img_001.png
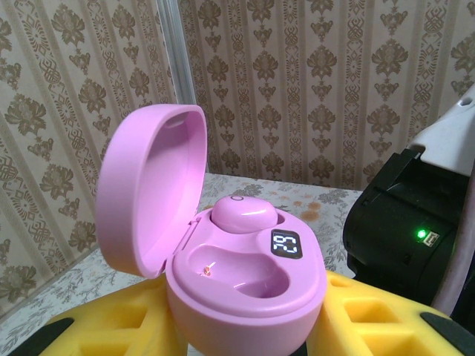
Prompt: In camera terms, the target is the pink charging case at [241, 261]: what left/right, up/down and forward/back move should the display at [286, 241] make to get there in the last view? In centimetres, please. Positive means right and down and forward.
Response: [-1.3, 0.4, -0.6]

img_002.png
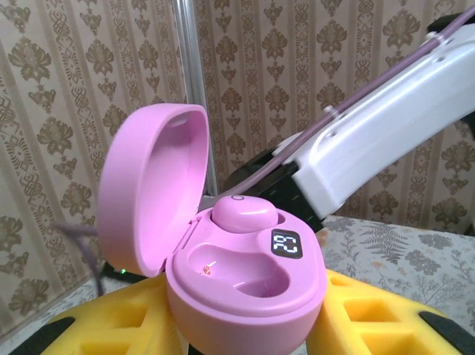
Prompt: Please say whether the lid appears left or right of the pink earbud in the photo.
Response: left

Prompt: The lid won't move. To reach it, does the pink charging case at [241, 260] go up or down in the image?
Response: up

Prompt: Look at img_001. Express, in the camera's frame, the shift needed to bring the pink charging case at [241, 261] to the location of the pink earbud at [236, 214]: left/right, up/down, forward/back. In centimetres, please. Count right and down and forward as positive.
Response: [-0.1, -1.1, 1.2]

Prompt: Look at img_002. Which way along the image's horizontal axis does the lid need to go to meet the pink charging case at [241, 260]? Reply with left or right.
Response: right

